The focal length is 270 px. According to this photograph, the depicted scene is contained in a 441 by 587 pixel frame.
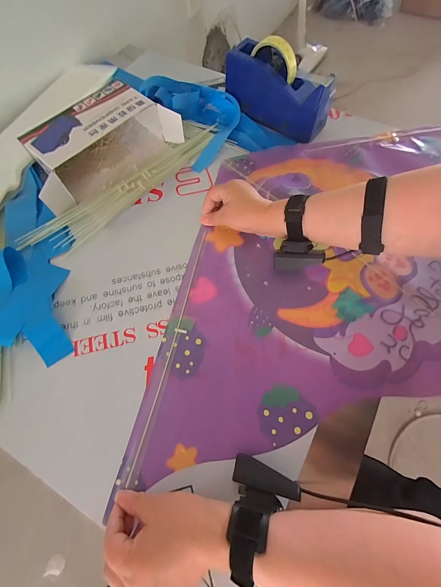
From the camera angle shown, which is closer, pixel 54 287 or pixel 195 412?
pixel 195 412

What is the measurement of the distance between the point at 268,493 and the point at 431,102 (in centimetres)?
185.2

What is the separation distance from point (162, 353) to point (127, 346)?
50mm

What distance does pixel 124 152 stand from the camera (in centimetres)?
51.3

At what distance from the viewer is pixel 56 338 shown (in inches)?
14.80

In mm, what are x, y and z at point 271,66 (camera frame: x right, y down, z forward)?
(89, -396, 468)

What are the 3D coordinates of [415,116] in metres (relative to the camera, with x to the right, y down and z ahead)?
(0.994, -0.903, 1.371)

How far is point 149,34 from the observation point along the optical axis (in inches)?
36.36

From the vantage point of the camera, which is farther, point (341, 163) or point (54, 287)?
point (341, 163)

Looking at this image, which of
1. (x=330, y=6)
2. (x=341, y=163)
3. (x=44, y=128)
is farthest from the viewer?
(x=330, y=6)

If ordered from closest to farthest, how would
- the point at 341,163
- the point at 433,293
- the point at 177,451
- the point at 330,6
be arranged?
the point at 177,451 < the point at 433,293 < the point at 341,163 < the point at 330,6

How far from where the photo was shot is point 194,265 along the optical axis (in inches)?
16.84

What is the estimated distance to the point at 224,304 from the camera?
39.5 cm

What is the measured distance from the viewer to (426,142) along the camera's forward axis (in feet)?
1.689

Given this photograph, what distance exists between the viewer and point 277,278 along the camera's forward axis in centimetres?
41.1

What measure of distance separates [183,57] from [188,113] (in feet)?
2.437

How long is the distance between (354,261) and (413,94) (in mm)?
1477

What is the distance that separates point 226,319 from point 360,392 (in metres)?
0.196

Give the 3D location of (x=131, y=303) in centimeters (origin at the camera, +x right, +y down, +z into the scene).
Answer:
(-13.2, 1.5, 39.9)

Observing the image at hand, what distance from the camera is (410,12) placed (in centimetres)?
141.1

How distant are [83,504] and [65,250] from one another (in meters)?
0.345

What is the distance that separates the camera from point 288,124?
509 mm

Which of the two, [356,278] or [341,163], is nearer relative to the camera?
[356,278]
